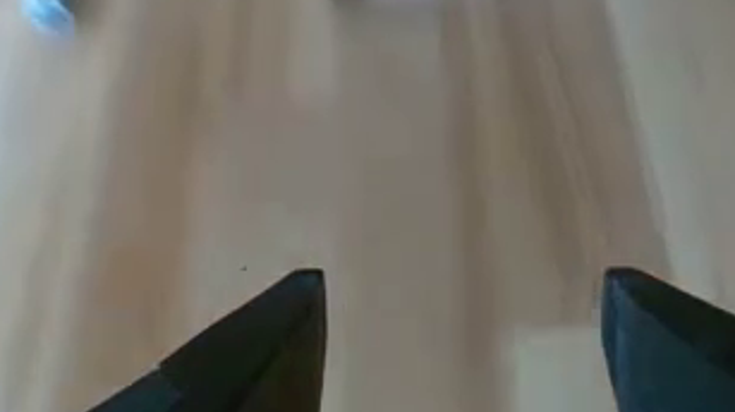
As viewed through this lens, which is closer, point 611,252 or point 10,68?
point 611,252

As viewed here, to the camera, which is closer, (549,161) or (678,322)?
(678,322)

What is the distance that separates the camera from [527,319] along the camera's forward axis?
0.197 m

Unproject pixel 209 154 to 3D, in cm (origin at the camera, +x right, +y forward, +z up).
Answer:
(-4.9, 24.4, 1.6)

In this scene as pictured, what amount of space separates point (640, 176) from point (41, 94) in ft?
0.654

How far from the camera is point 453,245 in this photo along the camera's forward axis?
0.691 feet

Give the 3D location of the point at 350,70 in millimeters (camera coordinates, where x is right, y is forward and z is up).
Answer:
(-5, 247, 43)

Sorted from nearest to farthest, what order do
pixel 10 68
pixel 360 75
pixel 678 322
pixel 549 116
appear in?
pixel 678 322
pixel 549 116
pixel 360 75
pixel 10 68

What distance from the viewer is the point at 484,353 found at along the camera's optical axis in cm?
19.6

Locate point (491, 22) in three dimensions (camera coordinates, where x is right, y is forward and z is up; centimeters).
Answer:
(4.0, 24.3, 5.8)

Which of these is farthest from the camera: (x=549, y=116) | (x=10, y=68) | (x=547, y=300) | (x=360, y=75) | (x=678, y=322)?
(x=10, y=68)

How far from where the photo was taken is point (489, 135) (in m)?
0.224

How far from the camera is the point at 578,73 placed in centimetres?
22.7

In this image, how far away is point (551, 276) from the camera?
0.658 ft

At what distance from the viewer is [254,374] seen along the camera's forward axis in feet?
0.244

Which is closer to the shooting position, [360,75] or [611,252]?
[611,252]

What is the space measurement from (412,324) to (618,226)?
0.060 metres

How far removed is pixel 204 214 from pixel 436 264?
72 millimetres

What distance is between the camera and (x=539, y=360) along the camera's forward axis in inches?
7.54

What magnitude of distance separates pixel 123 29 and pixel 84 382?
0.416 feet

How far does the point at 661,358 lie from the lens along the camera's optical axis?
0.284ft

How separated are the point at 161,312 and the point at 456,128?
99 mm
